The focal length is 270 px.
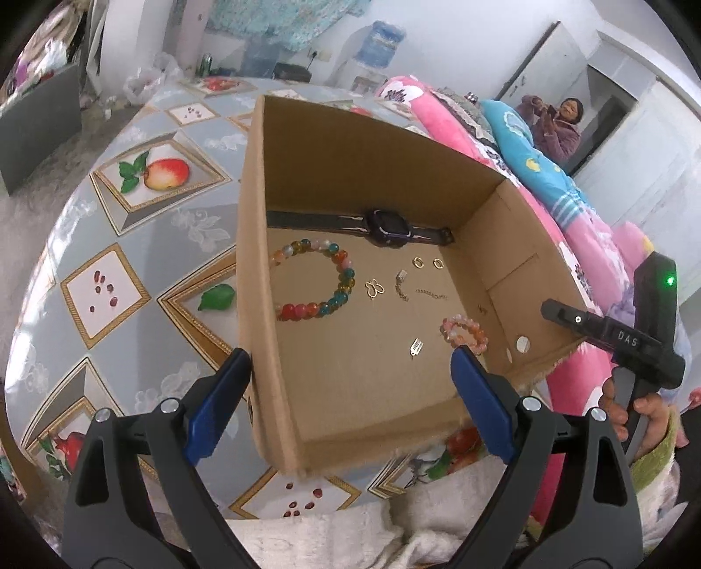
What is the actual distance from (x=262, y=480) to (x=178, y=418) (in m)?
0.112

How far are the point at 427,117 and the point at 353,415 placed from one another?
0.777m

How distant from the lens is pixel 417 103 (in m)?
0.702

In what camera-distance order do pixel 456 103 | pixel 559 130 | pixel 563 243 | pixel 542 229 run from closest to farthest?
1. pixel 542 229
2. pixel 563 243
3. pixel 456 103
4. pixel 559 130

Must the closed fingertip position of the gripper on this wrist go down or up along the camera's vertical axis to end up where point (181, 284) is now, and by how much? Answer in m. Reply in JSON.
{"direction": "up", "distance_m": 0.031}

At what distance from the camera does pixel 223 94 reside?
34.3 centimetres

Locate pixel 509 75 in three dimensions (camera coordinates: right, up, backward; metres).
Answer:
(1.537, 2.004, -1.729)

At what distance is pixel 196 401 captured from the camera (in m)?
0.069

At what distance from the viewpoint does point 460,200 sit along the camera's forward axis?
0.311 meters

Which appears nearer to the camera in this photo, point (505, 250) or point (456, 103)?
point (505, 250)

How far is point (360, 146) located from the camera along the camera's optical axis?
0.217m

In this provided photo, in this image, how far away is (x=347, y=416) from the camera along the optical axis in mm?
176

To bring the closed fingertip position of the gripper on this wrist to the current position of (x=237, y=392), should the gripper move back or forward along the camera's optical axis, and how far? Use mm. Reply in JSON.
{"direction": "back", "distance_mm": 39}

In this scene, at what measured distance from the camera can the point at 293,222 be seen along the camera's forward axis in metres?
0.247

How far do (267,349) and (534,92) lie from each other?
10.609 ft

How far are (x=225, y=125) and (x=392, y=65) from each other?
2.047 meters

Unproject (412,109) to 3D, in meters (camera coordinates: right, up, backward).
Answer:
(0.186, 0.531, -0.706)

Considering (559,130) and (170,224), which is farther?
(559,130)

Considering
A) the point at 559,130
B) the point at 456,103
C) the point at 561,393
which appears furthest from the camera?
the point at 559,130

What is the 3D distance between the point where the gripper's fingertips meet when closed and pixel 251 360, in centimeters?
4.9

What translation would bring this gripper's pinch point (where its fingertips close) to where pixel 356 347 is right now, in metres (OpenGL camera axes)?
(0.003, -0.019, -0.079)

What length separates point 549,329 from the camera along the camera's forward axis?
24.0 cm

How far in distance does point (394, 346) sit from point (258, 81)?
1.812 ft

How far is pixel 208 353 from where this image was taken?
0.160 m

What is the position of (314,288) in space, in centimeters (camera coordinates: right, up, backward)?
(-3.1, -0.7, -22.1)

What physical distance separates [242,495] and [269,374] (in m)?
0.125

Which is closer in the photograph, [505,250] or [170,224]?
[170,224]
